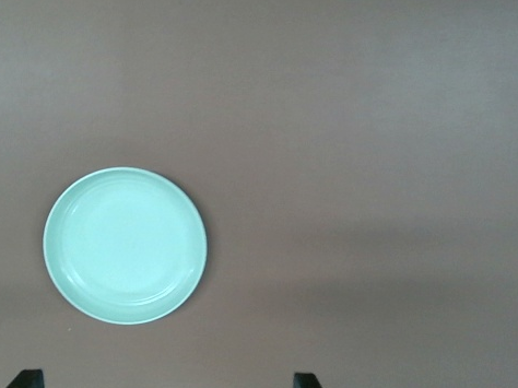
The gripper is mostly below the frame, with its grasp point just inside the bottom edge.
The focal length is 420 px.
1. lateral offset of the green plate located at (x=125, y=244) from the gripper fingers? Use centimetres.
Close to 8.1 centimetres to the left.
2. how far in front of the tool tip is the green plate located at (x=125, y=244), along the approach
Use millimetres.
It's 375 millimetres.
